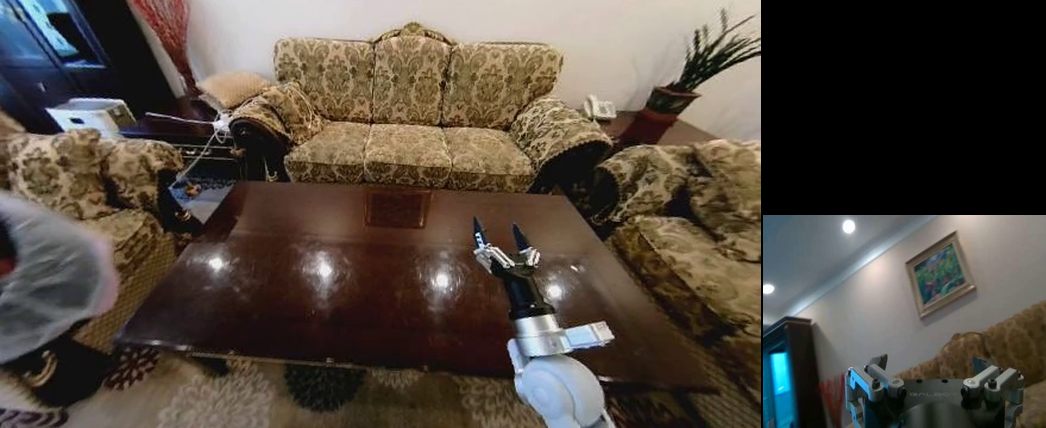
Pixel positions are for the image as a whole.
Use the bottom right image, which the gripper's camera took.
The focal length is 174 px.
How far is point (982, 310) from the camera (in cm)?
211.5
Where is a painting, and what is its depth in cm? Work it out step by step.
Location: (940, 274)
Opposite edges: (912, 289), (965, 259)
Size in the image = √((965 − 912)² + (289 − 259)²) = 61 px
Actual size ≈ 76.8 cm
Depth = focal length × actual size ÷ size in the image = 174 × 76.8 ÷ 61 = 219.1 cm
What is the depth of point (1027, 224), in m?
2.09
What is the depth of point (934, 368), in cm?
193.7
